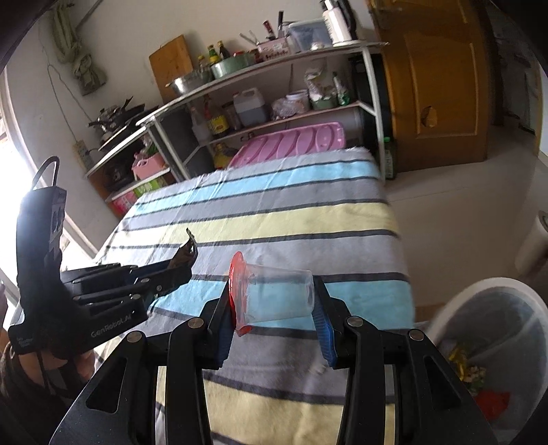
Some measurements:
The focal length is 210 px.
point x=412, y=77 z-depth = 25 in.
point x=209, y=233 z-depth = 11 in.
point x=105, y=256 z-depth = 14 in.
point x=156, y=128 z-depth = 33 in.
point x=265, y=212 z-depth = 11 in.
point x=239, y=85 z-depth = 40 in.
